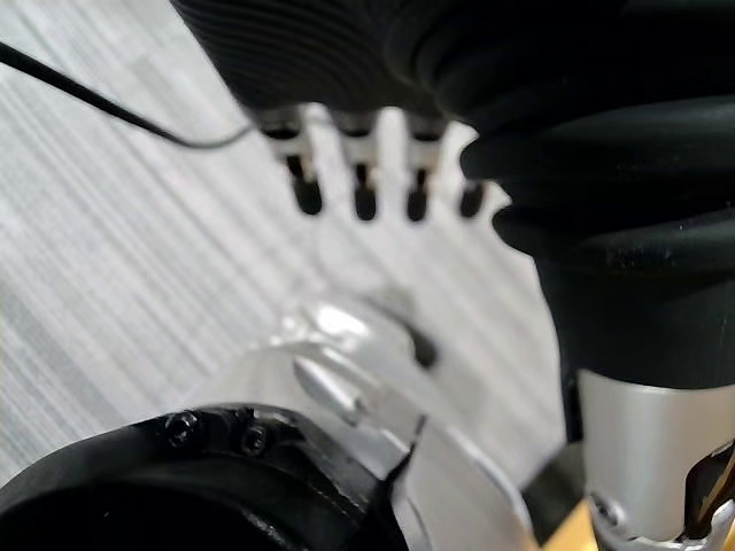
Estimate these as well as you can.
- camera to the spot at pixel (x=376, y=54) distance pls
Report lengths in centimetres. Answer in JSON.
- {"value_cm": 7.1}
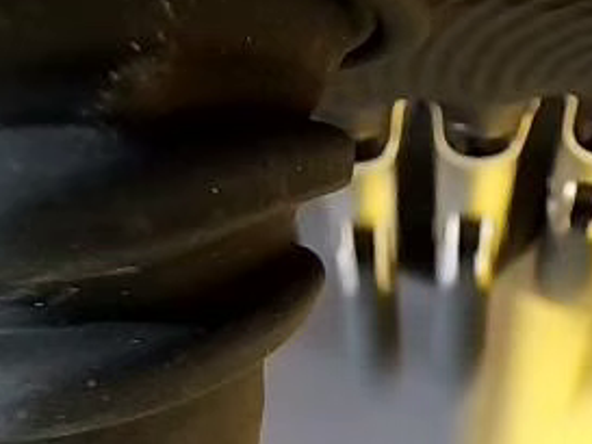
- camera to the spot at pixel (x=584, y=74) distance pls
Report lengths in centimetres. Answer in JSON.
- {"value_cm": 8.8}
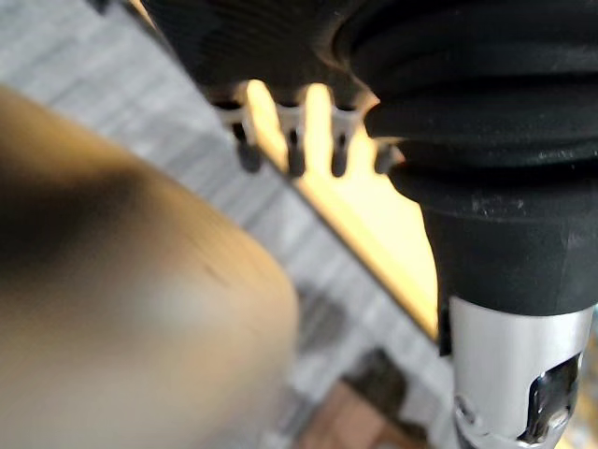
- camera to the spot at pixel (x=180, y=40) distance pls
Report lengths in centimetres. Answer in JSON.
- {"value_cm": 7.6}
